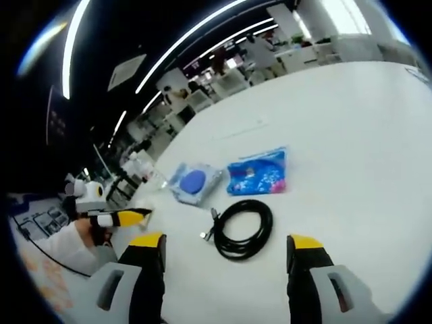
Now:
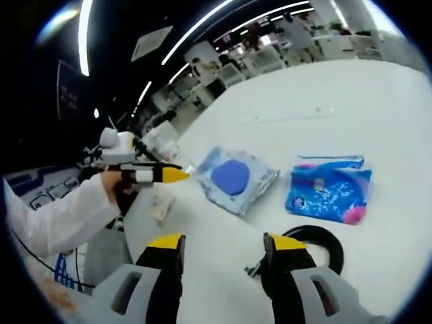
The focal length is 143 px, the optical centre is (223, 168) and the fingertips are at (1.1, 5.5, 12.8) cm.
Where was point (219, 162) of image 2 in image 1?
[185, 173]
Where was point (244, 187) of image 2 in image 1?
[201, 186]
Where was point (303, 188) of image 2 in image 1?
[239, 177]
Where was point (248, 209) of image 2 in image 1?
[203, 199]
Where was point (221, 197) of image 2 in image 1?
[186, 197]
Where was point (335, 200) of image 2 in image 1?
[262, 179]
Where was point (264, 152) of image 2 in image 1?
[217, 160]
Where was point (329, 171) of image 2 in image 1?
[255, 161]
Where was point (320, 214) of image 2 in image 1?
[253, 191]
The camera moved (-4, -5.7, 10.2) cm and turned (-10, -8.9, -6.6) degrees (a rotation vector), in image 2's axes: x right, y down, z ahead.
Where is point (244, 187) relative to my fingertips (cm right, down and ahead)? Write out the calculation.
Match in image 1: (201, 186)
Lens distortion: small
Without the rotation = (201, 186) rotated by (10, 8.9, 6.6) degrees = (223, 160)
Shift in y = 160 - 187 = -27 px
Pixels from centre = 160 - 168 = -8 px
Depth = (focal length × move down - pixels from centre × move ahead) / shift = (143 × (-5.7) - (-8) × 10.2) / (-27) = (-815.1 - (-81.6)) / (-27) = -733.5 / (-27) = 27.2 cm
Right of the camera = (x - centre x) × depth / focal length = (244 - 223) × 27.2 / 143 = 4.0 cm
Down from the camera = (y - centre y) × depth / focal length = (187 - 168) × 27.2 / 143 = 3.6 cm
Offset = (right, down, depth) - fingertips = (4.0, 3.6, 27.2) - (1.1, 5.5, 12.8) = (2.9, -1.9, 14.4) cm
Would the fingertips close on that exact spot? no
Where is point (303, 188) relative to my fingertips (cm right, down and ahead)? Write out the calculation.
Match in image 1: (239, 177)
Lens distortion: too large to triangulate
Depth by eye ≈ 19.0 cm
Right of the camera ≈ 12.1 cm
Down from the camera ≈ 3.0 cm
Offset = (right, down, depth) - fingertips = (12.1, 3.0, 19.0) - (1.1, 5.5, 12.8) = (11.0, -2.5, 6.2) cm
Would the fingertips close on that exact spot? no
